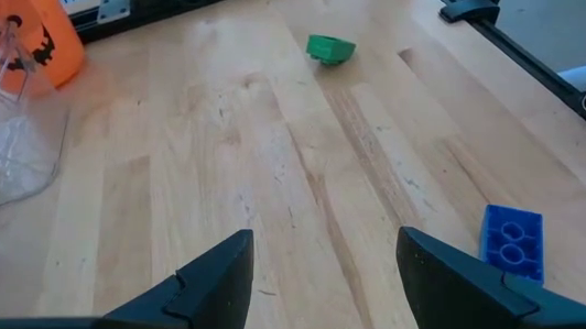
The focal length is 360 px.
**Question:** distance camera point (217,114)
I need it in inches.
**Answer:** 14.9 in

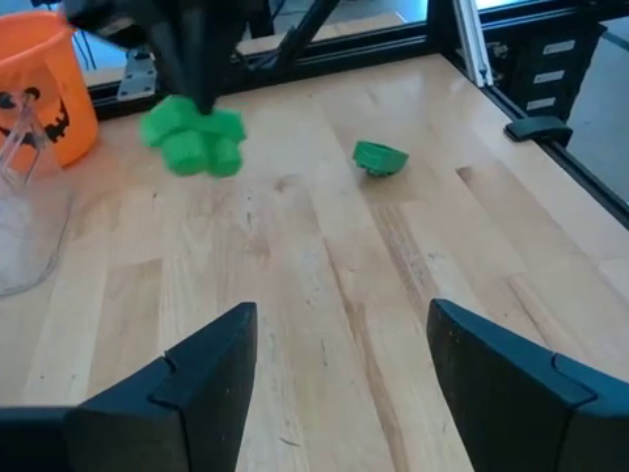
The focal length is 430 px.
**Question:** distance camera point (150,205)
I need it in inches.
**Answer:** 16.5 in

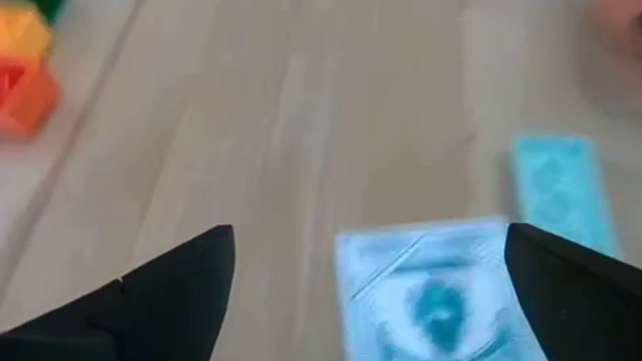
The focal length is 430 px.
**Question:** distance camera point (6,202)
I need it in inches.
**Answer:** 7.6 in

